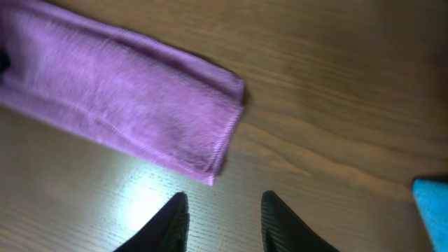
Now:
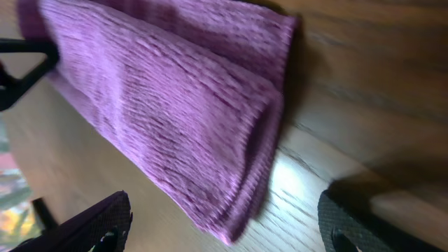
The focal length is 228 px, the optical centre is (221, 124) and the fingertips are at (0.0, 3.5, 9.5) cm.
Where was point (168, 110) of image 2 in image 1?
[181, 113]
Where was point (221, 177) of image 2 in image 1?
[208, 148]
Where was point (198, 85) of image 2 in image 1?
[210, 100]
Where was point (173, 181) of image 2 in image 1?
[178, 154]
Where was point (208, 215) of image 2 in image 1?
[203, 168]
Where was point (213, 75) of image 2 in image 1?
[219, 97]
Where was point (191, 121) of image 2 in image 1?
[197, 119]
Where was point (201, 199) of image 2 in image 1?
[198, 161]
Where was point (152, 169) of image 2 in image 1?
[163, 148]
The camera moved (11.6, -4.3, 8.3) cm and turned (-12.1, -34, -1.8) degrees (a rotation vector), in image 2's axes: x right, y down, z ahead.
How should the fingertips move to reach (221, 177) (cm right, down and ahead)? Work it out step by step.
In image 1: (208, 148)
Lens distortion: small
Without the rotation = (208, 148) rotated by (12.1, 34, 1.8) degrees = (357, 100)
Disparity in x = 357 - 221 = 136 px
Pixels from centre = 357 - 221 = 136 px
Depth = (focal length * move right - pixels from centre * move ahead) / disparity = (228 * 11.6 - 136 * 8.3) / 136 = (2644.8 - 1128.8) / 136 = 1516 / 136 = 11.1 cm
Right of the camera = (x - centre x) * depth / focal length = (221 - 221) * 11.1 / 228 = 0.0 cm
Down from the camera = (y - centre y) * depth / focal length = (177 - 124) * 11.1 / 228 = 2.6 cm
Offset = (right, down, depth) - fingertips = (0.0, 2.6, 11.1) - (0.0, 3.5, 9.5) = (0.0, -0.9, 1.6) cm
Would the fingertips close on that exact spot? no
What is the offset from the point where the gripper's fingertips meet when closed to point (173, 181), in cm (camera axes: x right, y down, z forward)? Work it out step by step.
In image 1: (178, 154)
Lens distortion: small
Without the rotation = (178, 154) rotated by (12.1, 34, 1.8) degrees = (319, 105)
Disparity in x = 319 - 173 = 146 px
Pixels from centre = 319 - 221 = 98 px
Depth = (focal length * move right - pixels from centre * move ahead) / disparity = (228 * 11.6 - 98 * 8.3) / 146 = (2644.8 - 813.4) / 146 = 1831.4 / 146 = 12.5 cm
Right of the camera = (x - centre x) * depth / focal length = (173 - 221) * 12.5 / 228 = -2.6 cm
Down from the camera = (y - centre y) * depth / focal length = (181 - 124) * 12.5 / 228 = 3.1 cm
Offset = (right, down, depth) - fingertips = (-2.6, 3.1, 12.5) - (0.0, 3.5, 9.5) = (-2.6, -0.4, 3.0) cm
Would the fingertips close on that exact spot? no
